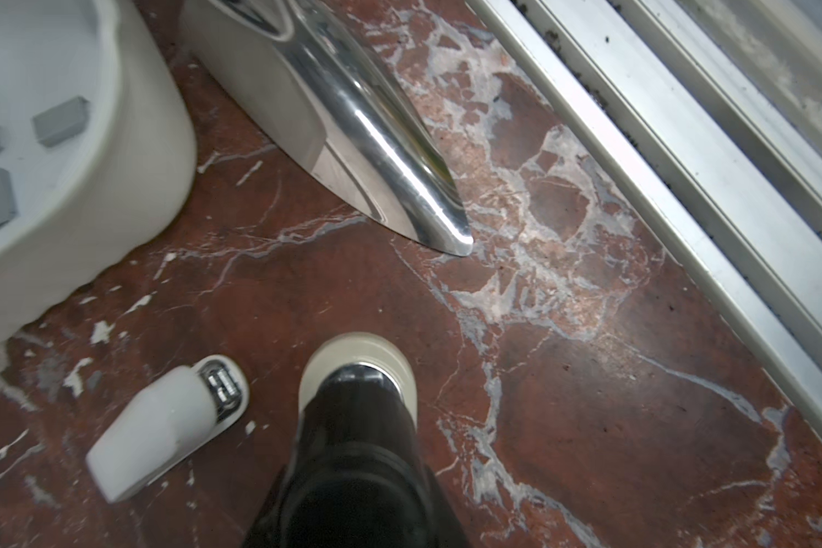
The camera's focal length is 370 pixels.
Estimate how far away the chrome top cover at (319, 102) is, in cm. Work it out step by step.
Physical size: about 5.6 cm
Edges: (274, 141), (374, 56)
Size in the image = sqrt((374 - 274)^2 + (141 - 56)^2) = 131 px
Distance = focal length * physical size / size in the image = 370 * 5.6 / 131 = 15.8 cm
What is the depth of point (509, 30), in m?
0.16
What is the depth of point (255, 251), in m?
0.17
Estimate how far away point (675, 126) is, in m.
0.15
